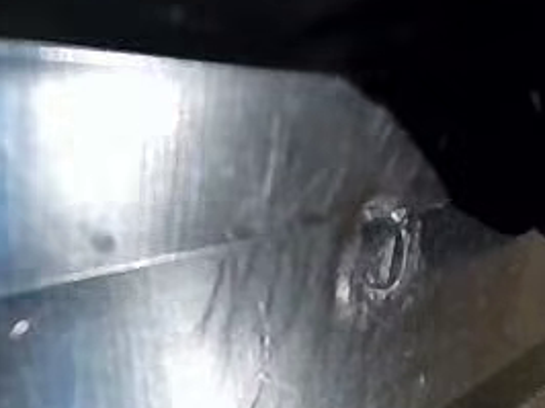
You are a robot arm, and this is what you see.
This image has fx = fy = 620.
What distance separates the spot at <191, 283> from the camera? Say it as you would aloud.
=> four inches
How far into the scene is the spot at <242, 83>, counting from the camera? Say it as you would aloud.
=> five inches
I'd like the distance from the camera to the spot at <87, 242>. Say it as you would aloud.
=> four inches
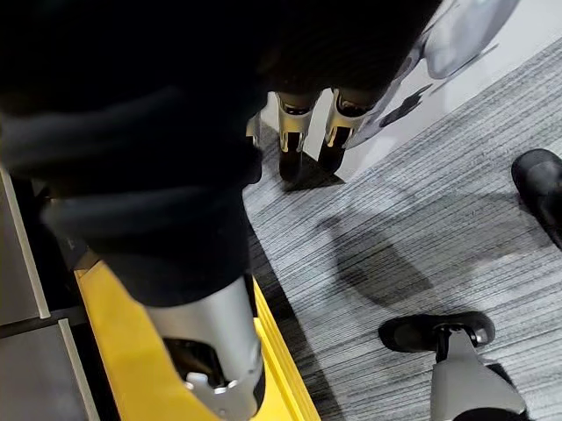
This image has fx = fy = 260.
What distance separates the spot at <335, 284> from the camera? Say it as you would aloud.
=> twenty-two inches
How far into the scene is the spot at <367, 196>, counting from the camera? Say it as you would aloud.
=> twenty inches
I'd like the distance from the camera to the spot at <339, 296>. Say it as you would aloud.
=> twenty-two inches
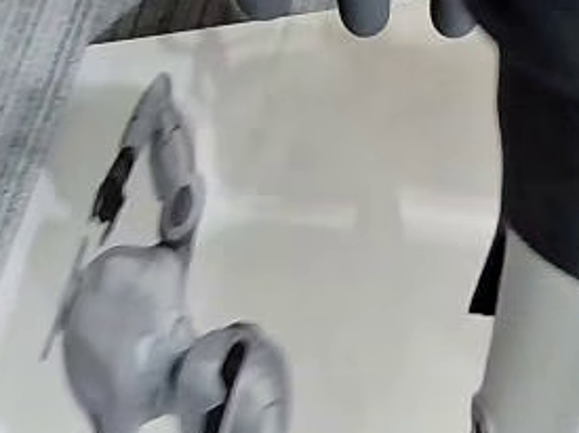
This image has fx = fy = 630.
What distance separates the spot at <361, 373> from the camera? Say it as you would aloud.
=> nine inches
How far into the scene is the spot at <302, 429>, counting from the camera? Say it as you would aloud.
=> nine inches
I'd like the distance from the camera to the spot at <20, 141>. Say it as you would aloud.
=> twenty-four inches
